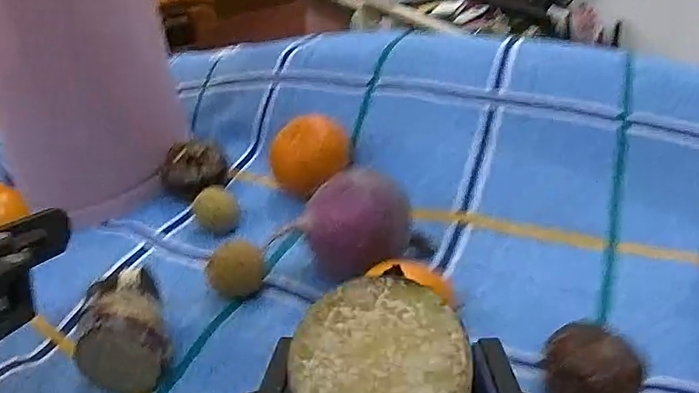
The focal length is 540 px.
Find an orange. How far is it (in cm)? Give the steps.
Position in the image: (310, 153)
Edges: (274, 178), (342, 125)
Apparent size = √((342 − 274)² + (178 − 125)²) = 86 px
Actual size ≈ 4.9 cm
Distance from the camera = focal length × actual size / apparent size = 540 × 4.9 / 86 = 30.8 cm
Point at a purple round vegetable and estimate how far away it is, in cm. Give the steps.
Position in the image: (359, 216)
Edges: (309, 244), (406, 196)
Apparent size = √((406 − 309)² + (244 − 196)²) = 108 px
Actual size ≈ 4.7 cm
Distance from the camera = focal length × actual size / apparent size = 540 × 4.7 / 108 = 23.5 cm
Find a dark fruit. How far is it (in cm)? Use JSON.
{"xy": [194, 164], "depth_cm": 31.0}
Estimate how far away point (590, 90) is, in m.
0.29
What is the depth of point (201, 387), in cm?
19.6
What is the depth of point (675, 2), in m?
1.26
